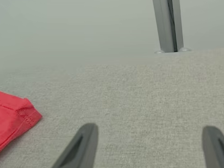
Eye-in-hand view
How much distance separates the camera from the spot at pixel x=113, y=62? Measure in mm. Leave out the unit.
429
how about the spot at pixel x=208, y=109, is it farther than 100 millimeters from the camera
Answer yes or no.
yes
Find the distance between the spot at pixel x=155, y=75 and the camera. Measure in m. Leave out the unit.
0.348
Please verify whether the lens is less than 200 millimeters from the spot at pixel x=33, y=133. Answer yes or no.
no
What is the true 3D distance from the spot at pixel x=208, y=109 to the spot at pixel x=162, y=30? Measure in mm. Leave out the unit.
473
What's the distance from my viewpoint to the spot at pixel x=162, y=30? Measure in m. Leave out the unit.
0.696
